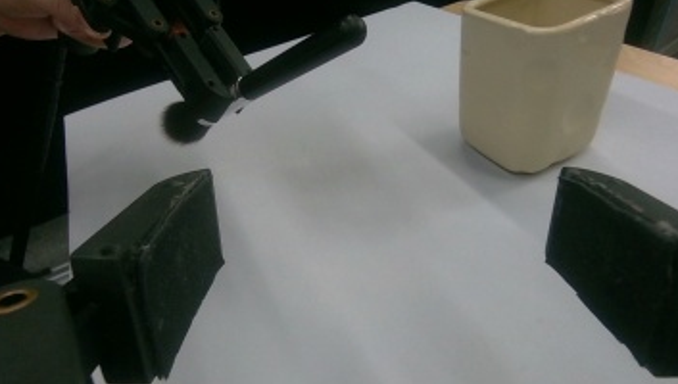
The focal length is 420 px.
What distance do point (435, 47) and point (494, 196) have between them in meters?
0.271

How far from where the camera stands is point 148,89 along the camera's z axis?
0.531m

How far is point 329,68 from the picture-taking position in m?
0.494

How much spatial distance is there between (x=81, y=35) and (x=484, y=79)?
24.4cm

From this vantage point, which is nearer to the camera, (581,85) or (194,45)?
(194,45)

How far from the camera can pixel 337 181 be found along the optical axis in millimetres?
332

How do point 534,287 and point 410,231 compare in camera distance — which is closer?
point 534,287

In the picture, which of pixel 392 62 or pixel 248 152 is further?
pixel 392 62

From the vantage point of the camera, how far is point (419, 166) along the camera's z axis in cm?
33.0

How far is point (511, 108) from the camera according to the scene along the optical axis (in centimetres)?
27.0

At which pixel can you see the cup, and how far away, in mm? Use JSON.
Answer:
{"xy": [546, 72], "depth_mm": 243}

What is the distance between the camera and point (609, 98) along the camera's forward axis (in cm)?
35.9

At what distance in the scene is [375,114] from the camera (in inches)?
15.74

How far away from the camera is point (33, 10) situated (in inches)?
9.19

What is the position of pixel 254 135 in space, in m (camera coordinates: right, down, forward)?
(-0.080, -0.054, 0.406)

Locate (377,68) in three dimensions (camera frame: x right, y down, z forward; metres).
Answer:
(0.044, -0.140, 0.475)

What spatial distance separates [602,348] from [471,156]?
0.558 ft

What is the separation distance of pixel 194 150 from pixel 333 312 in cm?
23.4
